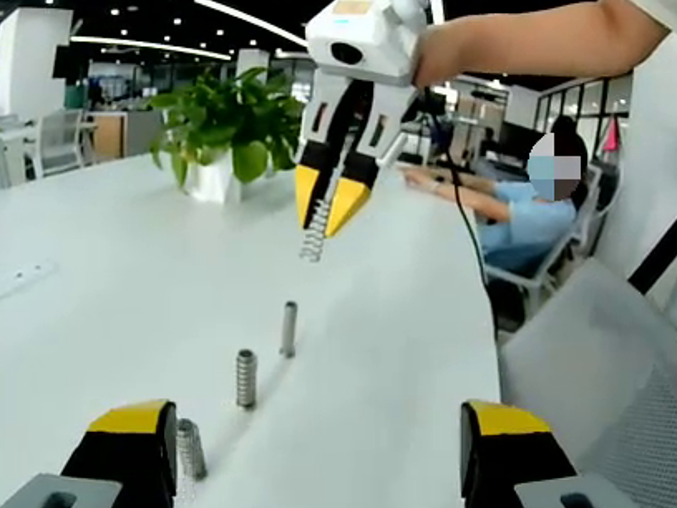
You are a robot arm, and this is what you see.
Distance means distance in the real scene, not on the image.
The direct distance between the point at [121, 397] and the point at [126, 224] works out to 16.1 inches.
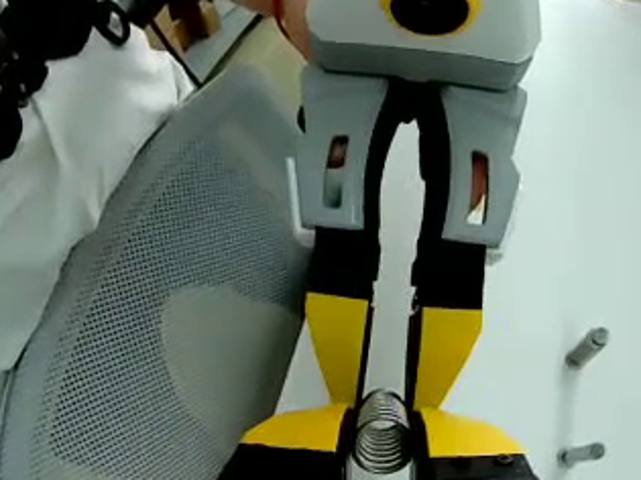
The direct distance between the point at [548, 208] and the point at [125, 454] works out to 15.7 inches.
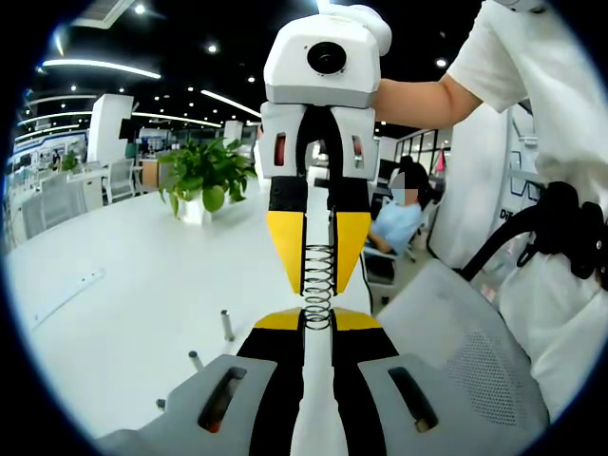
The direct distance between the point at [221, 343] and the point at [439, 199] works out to 111.7 inches.
